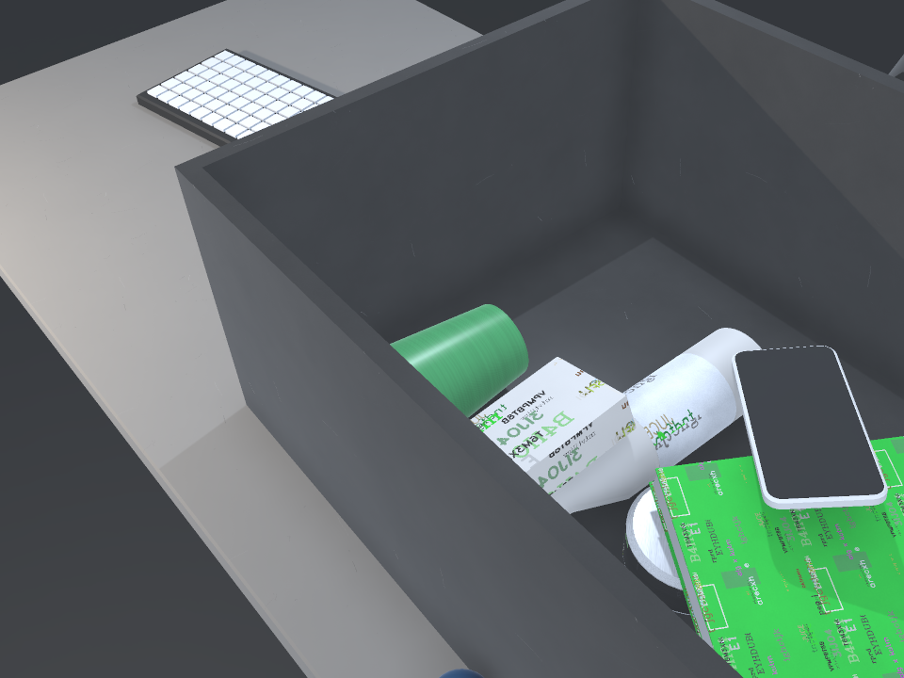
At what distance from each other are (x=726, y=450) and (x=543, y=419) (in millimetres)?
159

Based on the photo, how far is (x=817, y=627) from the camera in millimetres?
535

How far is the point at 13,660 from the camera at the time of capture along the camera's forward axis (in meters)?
1.368

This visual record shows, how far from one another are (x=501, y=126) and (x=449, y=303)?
157 millimetres

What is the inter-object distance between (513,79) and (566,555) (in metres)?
0.429

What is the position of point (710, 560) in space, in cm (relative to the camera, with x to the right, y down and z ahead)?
(15.0, 12.8, 55.5)

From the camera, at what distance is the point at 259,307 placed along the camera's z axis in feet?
1.896

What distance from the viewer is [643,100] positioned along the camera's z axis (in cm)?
79.5

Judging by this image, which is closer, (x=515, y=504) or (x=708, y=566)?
(x=515, y=504)

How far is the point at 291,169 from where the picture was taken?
0.626 m

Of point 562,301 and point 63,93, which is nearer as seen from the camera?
point 562,301

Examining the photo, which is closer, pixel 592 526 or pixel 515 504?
pixel 515 504

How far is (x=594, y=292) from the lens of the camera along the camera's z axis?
0.806 meters

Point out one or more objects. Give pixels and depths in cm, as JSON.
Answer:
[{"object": "phone", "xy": [806, 429], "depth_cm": 59.0}]

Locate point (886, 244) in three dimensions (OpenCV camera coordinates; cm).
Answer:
(30.2, -6.6, 66.6)

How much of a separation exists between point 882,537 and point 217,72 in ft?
2.753

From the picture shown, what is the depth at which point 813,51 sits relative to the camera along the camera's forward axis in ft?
2.113

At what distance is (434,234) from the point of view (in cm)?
74.8
